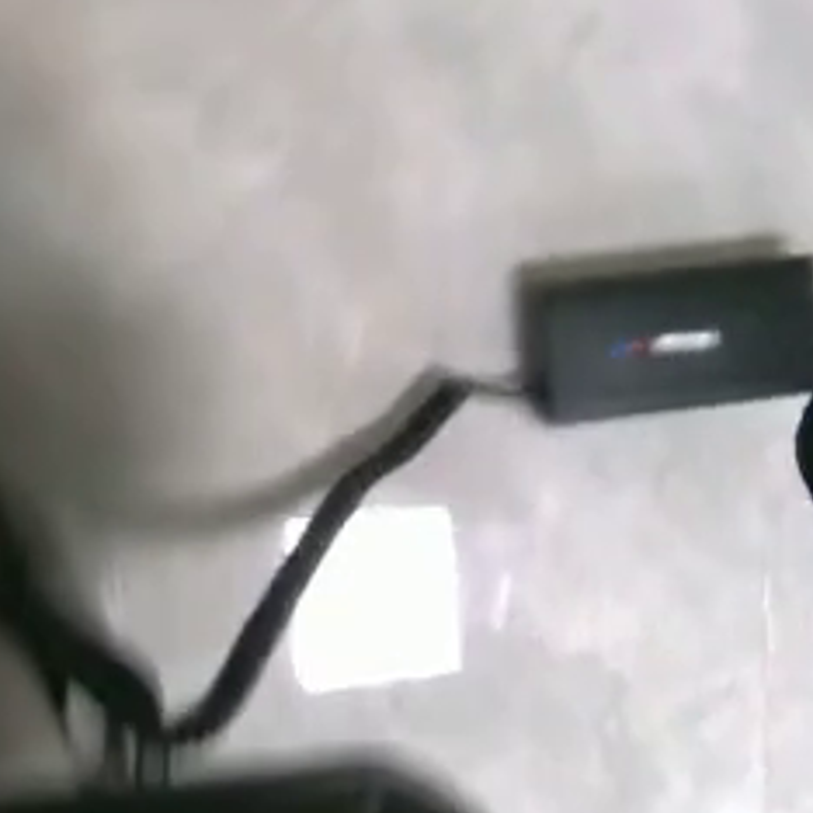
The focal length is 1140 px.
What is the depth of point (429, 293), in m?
0.807
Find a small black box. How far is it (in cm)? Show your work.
Pixel: (682, 328)
Endpoints: (664, 254), (680, 409)
Span in pixels = √((680 − 664)² + (409 − 254)²) = 156 px
Physical span ≈ 11.3 cm
Depth = focal length × physical span / span in pixels = 1140 × 11.3 / 156 = 82.6 cm
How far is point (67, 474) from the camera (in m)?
0.817
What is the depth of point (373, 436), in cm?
82.6
